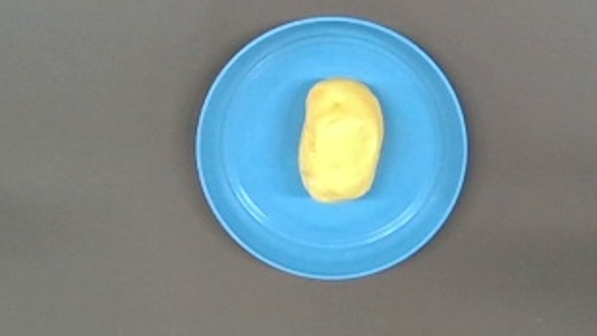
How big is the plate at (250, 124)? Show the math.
True span ≈ 19.8 cm
Edge pixels: (198, 148), (466, 148)
Apparent span = 466 - 198 = 268 px
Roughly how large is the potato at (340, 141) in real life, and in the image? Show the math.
True span ≈ 8.8 cm
Edge pixels: (332, 201), (350, 79)
Apparent span = √((350 - 332)² + (201 - 79)²) = 123 px
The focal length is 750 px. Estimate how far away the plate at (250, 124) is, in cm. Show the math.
Depth = focal length · true span / apparent span = 750 · 19.8 / 268 = 55.4 cm
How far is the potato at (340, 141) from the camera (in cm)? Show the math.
Depth = focal length · true span / apparent span = 750 · 8.8 / 123 = 53.7 cm
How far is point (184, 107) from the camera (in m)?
0.56
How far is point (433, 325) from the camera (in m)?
0.59
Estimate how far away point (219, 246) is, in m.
0.58
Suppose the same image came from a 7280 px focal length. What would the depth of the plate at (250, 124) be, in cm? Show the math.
Depth = focal length · true span / apparent span = 7280 · 19.8 / 268 = 537.9 cm
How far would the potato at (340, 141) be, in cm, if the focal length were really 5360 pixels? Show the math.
Depth = focal length · true span / apparent span = 5360 · 8.8 / 123 = 383.5 cm
